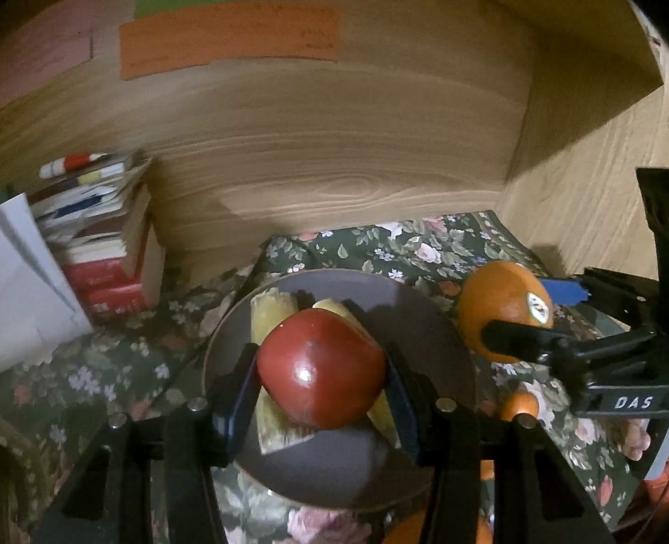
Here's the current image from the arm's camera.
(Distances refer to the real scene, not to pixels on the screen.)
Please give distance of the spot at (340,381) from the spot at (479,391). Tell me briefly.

~6.6 inches

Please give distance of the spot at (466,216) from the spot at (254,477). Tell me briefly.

~16.6 inches

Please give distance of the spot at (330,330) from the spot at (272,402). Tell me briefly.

~3.1 inches

